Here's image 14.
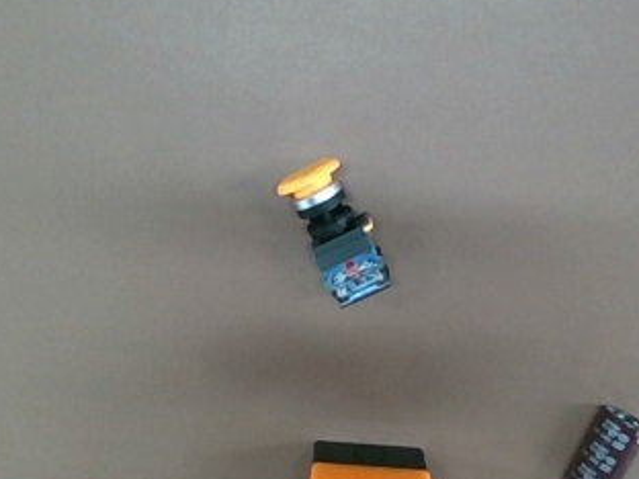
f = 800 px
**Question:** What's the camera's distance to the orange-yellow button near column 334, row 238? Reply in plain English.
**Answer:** Depth: 44.9 centimetres.

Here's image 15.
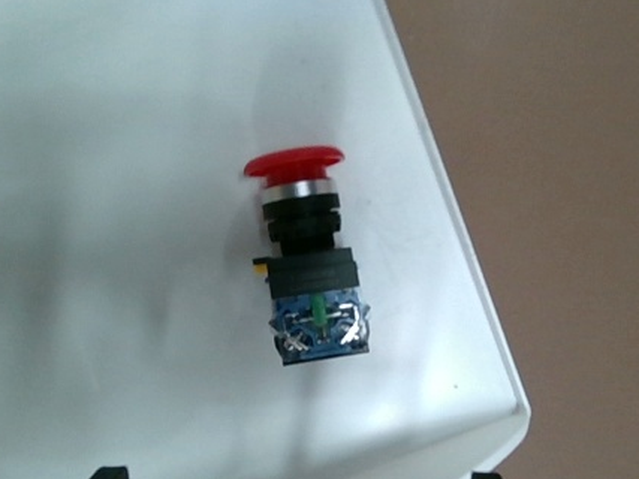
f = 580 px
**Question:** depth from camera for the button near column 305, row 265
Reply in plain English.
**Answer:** That's 22.3 centimetres.

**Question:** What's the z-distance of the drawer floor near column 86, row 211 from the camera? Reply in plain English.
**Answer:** 25.5 centimetres.

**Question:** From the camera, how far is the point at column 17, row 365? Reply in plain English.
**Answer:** The depth is 24.8 centimetres.

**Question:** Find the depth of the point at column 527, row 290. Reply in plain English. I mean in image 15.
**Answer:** Roughly 36.3 centimetres.

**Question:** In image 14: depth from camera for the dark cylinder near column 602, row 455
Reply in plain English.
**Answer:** That's 47.4 centimetres.

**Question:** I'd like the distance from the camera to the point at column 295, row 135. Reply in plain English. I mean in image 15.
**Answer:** Somewhere near 25.8 centimetres.

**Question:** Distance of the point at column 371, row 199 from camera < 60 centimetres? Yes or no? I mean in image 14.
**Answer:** yes

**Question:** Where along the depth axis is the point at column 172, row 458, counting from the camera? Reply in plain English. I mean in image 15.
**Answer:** Roughly 24.3 centimetres.

